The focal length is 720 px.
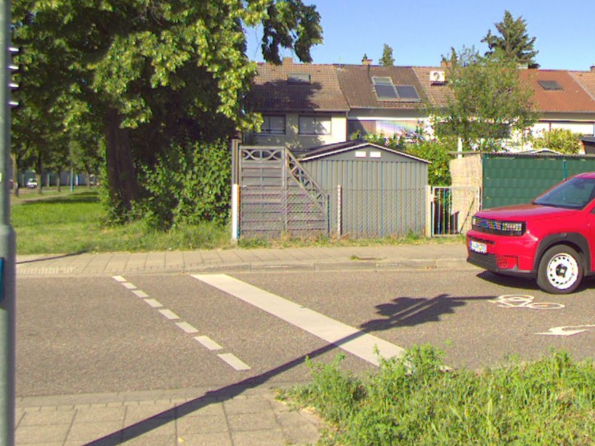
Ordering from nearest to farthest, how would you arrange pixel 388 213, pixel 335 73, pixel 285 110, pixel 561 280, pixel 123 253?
pixel 561 280 → pixel 123 253 → pixel 388 213 → pixel 285 110 → pixel 335 73

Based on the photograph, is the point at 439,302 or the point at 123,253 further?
the point at 123,253

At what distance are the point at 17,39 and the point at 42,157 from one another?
71126mm

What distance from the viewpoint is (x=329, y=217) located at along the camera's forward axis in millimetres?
14036

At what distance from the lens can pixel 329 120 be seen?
3687cm

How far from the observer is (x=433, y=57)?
43214mm

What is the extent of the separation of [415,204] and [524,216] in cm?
543

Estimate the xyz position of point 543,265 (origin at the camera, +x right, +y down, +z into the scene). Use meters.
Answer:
(3.16, 0.52, 9.09)

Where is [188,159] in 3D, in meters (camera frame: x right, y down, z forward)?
(-2.16, -1.23, 14.41)

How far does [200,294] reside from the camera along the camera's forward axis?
827cm

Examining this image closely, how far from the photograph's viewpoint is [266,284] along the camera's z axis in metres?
8.77

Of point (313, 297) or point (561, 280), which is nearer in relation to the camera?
point (313, 297)

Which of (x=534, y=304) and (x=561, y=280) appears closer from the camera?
(x=534, y=304)

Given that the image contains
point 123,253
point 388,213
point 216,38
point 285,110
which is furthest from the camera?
point 285,110

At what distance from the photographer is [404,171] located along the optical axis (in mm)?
14390

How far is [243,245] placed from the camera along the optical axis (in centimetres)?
1209

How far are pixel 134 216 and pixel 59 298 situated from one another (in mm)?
7737

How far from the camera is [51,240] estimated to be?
13146 millimetres

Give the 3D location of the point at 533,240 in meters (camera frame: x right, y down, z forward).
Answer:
(3.00, 0.21, 8.97)

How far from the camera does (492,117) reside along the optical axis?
29.7 meters

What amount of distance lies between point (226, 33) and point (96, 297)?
700 cm

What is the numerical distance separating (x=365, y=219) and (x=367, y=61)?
98.5 ft

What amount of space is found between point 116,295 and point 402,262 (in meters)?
4.64
